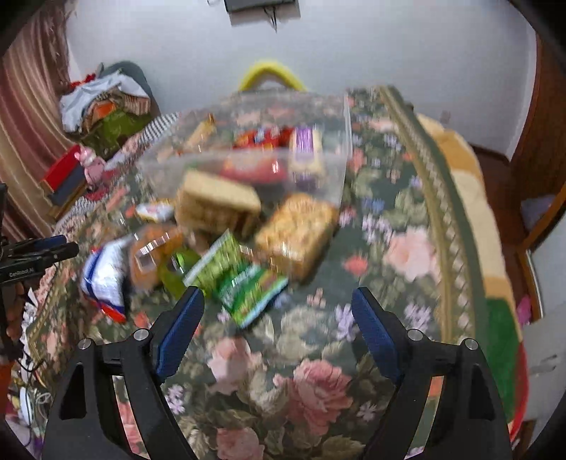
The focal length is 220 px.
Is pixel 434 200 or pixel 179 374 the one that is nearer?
pixel 179 374

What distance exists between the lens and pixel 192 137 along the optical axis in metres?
0.29

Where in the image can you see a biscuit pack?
[297, 233]

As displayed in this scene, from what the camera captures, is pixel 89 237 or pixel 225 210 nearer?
pixel 225 210

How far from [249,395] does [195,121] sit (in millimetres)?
381

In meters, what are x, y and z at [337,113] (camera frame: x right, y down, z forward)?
(0.088, -0.176, 0.273)

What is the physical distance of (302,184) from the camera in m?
0.21

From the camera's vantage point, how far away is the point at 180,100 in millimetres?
1283

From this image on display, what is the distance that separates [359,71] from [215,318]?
4.828 feet

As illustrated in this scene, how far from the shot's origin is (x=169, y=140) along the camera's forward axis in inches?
10.55

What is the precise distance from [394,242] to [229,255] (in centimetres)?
14.7

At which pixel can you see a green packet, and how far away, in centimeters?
(237,279), 16.3 centimeters

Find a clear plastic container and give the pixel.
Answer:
(248, 141)

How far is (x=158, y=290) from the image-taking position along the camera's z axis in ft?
0.63

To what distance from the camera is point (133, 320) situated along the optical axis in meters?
0.17

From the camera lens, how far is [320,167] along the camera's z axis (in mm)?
186

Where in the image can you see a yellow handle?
(272,70)

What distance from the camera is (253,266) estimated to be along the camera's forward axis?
170 millimetres

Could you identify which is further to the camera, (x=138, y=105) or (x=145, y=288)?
(x=138, y=105)

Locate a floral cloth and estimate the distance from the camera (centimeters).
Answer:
[318, 371], 13.2 centimeters

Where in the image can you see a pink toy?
(92, 166)

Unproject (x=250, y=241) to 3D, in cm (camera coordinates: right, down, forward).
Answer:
(-2.6, 0.6, 21.4)

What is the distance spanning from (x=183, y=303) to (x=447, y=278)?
0.20 metres
